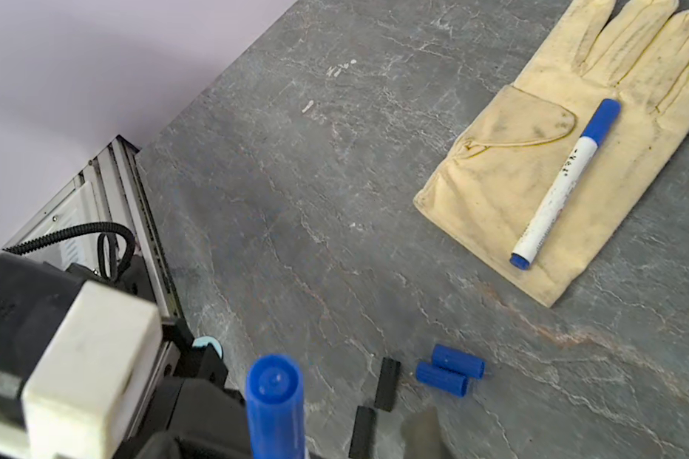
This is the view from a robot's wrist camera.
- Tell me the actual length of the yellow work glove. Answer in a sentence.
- It measures roughly 23.9 cm.
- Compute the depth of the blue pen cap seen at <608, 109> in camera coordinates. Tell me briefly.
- Maybe 36.8 cm.
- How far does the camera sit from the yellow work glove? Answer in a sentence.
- It's about 37.9 cm away.
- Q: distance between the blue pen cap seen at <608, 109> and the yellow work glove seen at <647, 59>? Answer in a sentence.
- I'd say 5.3 cm.
